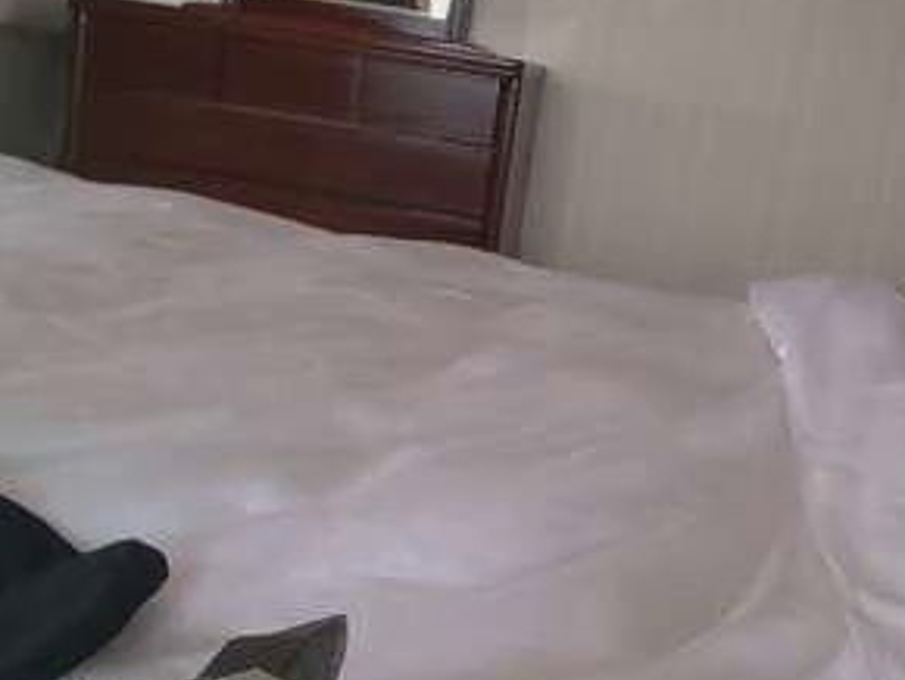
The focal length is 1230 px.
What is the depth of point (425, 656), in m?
0.517
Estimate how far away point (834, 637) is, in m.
0.593
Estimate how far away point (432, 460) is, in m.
0.728
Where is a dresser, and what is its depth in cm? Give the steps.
Location: (351, 126)
Edges: (74, 89), (526, 146)
Size in pixels = sqrt((526 - 74)**2 + (146 - 89)**2) = 456 px
Actual size ~ 117.0 cm
Distance from the camera = focal length * actual size / size in pixels = 1230 * 117.0 / 456 = 315.6 cm
